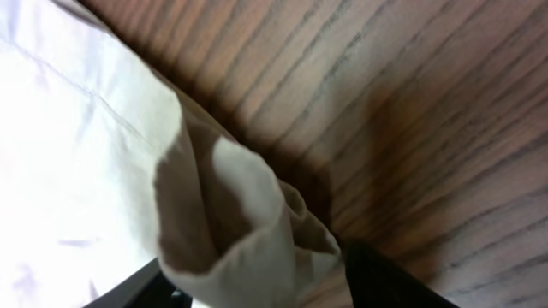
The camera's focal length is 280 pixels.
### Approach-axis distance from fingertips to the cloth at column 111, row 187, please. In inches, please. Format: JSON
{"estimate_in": 1.7}

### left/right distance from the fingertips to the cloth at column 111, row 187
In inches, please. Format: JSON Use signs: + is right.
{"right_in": -3.0}

